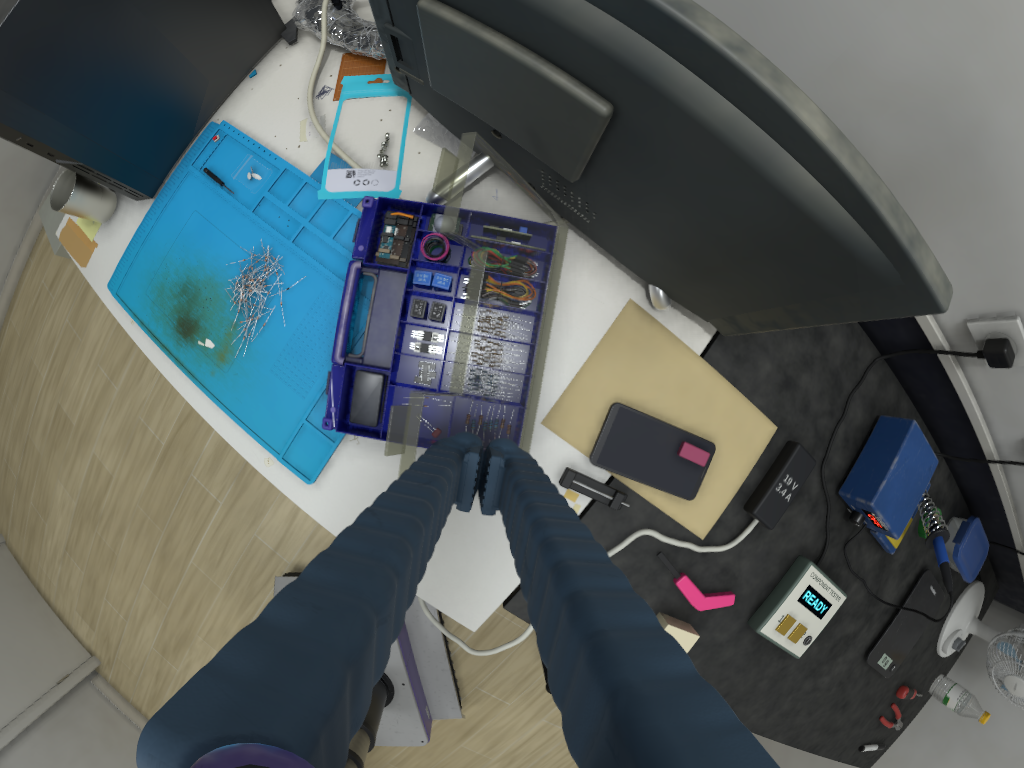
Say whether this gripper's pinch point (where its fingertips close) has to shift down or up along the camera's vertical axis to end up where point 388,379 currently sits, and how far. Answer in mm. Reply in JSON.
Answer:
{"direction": "up", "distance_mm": 64}

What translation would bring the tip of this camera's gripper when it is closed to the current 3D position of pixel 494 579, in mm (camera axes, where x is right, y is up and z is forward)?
(0, -179, 214)

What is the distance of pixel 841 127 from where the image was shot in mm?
315

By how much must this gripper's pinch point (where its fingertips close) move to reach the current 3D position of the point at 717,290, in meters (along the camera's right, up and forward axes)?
(0.215, 0.147, 0.090)

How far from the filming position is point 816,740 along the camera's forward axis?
0.573 m

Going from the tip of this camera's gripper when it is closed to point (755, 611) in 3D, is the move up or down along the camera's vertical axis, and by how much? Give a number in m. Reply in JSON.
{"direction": "down", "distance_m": 0.278}

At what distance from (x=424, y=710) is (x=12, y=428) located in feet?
7.173

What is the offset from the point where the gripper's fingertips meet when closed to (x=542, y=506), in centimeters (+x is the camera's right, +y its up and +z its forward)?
(3.4, 0.8, -11.4)

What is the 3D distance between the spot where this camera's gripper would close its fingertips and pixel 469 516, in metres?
0.232

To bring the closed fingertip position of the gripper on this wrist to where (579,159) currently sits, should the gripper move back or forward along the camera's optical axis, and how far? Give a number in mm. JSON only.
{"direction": "forward", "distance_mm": 24}

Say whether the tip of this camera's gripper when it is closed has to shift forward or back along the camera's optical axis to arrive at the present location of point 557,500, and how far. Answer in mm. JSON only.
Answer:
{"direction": "back", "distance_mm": 100}

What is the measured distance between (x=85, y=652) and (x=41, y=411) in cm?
117.8

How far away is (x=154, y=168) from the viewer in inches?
16.69

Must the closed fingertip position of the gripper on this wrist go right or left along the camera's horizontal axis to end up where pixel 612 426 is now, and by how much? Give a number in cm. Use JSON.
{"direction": "right", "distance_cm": 13.5}

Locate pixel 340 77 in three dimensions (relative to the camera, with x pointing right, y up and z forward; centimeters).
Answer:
(-22.9, 41.0, 47.0)

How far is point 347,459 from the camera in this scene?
0.494 metres

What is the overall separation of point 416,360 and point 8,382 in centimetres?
230.2

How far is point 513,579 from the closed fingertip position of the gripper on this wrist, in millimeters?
282

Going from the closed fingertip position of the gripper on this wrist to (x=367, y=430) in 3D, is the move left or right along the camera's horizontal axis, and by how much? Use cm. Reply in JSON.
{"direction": "left", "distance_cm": 13.7}

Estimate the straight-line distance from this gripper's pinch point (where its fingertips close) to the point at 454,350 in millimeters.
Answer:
220
